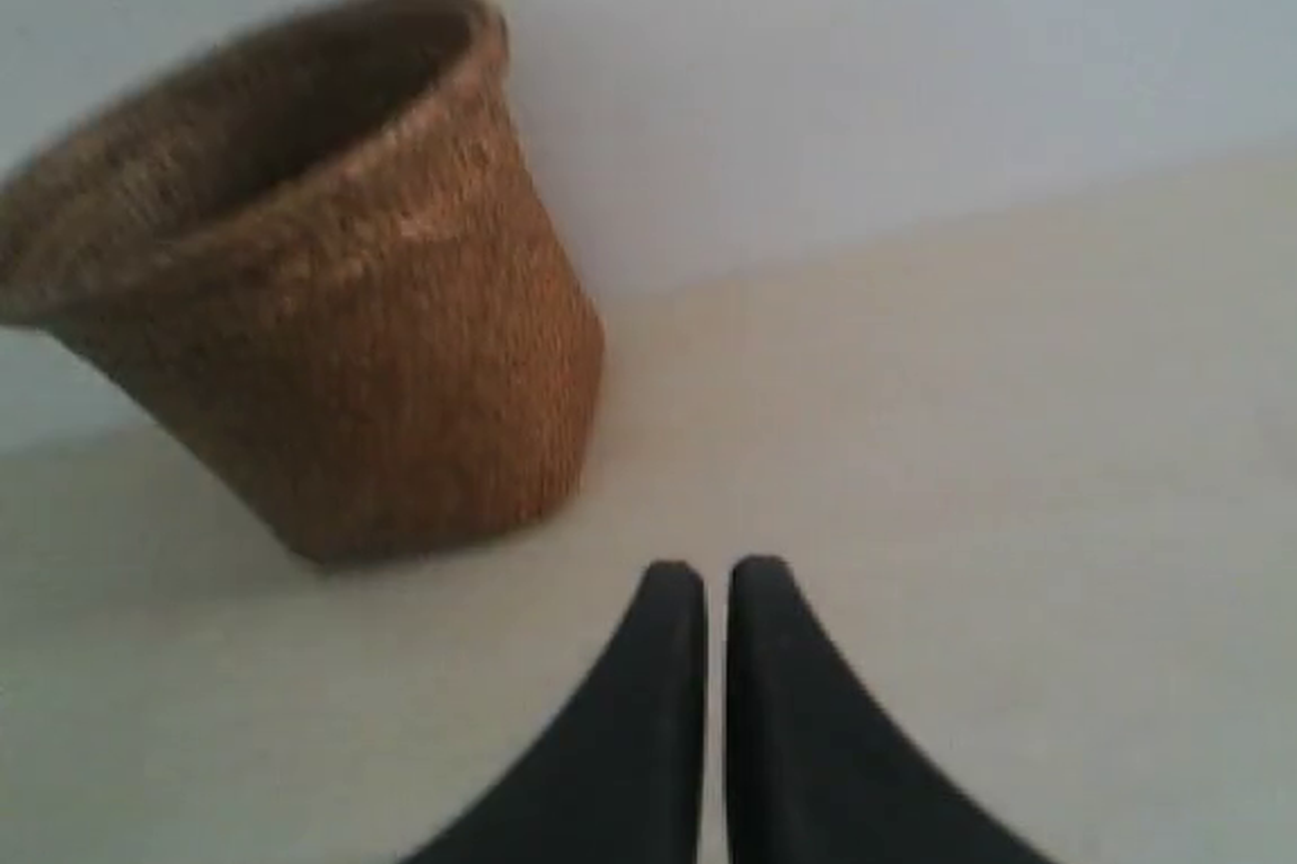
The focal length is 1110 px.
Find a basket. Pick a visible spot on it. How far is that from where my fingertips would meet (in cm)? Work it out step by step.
Where the fingertips would meet: pixel (714, 640), depth ≈ 12.0 cm
Basket: pixel (294, 242), depth ≈ 43.0 cm
Forward = object depth − fingertip depth = 43.0 − 12.0 = 31.0 cm
Right of the fingertips ≈ -16.3 cm
Down from the fingertips ≈ -7.1 cm
Distance = √(forward² + right² + down²) = √(31.0² + (-16.3)² + (-7.1)²) = 35.7 cm
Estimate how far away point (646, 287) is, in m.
0.739
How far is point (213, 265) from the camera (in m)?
0.414
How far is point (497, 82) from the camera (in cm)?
50.6
